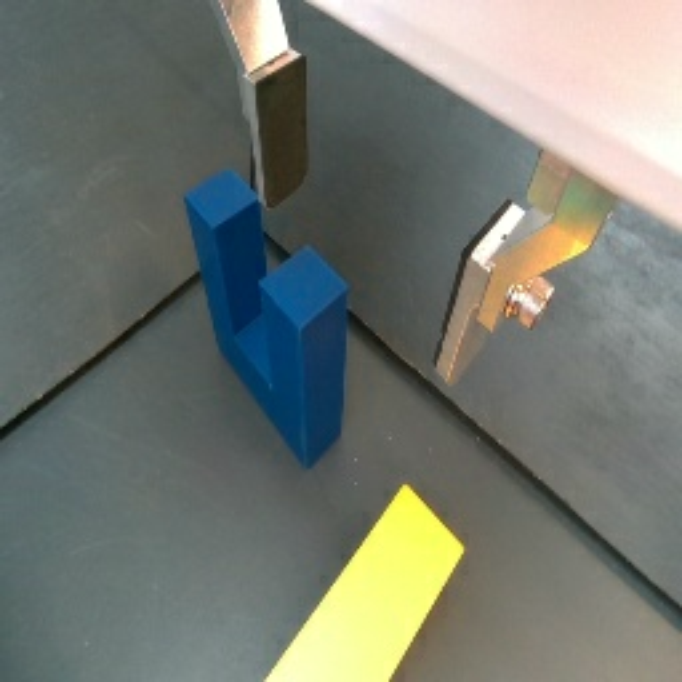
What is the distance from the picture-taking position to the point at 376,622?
18.3cm

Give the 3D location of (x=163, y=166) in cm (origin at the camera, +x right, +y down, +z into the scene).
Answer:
(-12.9, -10.1, 31.5)

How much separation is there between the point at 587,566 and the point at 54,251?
1.180 feet

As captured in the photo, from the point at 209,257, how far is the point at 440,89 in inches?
7.03

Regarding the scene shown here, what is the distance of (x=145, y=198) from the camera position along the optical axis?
308mm

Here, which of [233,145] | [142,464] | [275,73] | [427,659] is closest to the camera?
[275,73]

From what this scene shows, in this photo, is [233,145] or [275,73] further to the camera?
[233,145]

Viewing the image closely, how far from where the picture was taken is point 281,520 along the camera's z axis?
0.24 metres

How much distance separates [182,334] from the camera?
1.011 feet

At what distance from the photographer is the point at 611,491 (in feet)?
0.76

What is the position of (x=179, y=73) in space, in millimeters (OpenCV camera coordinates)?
(-118, -157, 320)

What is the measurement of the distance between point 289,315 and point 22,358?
0.20 meters

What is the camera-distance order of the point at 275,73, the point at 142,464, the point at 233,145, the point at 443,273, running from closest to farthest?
the point at 275,73 → the point at 142,464 → the point at 443,273 → the point at 233,145

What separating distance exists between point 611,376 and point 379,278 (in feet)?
0.49

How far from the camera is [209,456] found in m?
0.26

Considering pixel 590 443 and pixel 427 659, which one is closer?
pixel 427 659

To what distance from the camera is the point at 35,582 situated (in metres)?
0.22

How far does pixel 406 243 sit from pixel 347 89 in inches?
4.09

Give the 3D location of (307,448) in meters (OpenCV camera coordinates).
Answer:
(-0.015, 0.046, 0.244)

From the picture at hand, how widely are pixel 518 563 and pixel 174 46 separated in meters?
0.36

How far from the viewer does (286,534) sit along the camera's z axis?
9.39 inches

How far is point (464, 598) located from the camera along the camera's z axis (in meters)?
0.22
